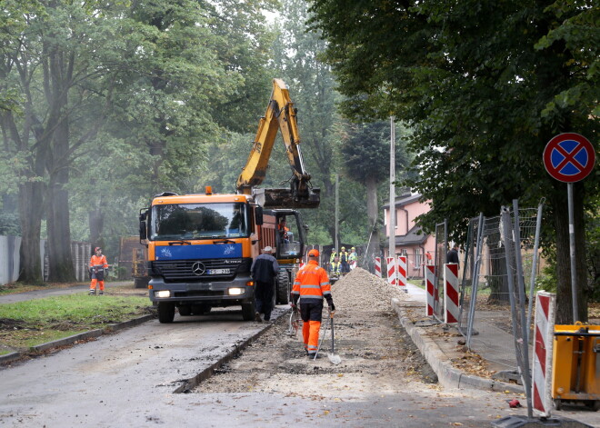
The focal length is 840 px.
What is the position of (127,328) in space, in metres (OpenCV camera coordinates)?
(-4.05, 2.69, 19.72)

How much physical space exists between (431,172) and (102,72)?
24.0 m

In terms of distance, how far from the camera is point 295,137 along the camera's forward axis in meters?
22.9

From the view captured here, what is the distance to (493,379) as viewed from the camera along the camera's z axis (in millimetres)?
9703

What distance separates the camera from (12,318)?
19438 mm

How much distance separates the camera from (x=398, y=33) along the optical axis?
17.7 m

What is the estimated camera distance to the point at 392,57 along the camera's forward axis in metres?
18.7

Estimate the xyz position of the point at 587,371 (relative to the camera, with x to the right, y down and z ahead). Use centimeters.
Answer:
(285, 156, 830)

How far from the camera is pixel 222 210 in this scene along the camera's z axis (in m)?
20.1

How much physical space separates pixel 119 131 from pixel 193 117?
170 inches

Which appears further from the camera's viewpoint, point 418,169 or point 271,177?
point 271,177

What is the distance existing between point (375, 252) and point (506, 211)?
184ft

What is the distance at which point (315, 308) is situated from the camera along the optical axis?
45.2ft

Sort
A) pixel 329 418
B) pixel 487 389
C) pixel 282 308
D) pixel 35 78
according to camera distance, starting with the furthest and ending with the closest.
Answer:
pixel 35 78 > pixel 282 308 > pixel 487 389 > pixel 329 418

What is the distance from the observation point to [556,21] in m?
13.1

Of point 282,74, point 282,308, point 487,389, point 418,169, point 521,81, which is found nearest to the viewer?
point 487,389

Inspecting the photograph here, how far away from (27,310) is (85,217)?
5889 cm

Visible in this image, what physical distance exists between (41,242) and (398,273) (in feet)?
75.6

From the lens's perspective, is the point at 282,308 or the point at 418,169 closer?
the point at 418,169

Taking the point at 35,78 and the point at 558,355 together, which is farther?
the point at 35,78

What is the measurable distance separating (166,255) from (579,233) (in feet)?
32.1

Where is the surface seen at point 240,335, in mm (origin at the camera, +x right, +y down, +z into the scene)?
(-1193, 2440, 16797)

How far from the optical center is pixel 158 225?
20047mm
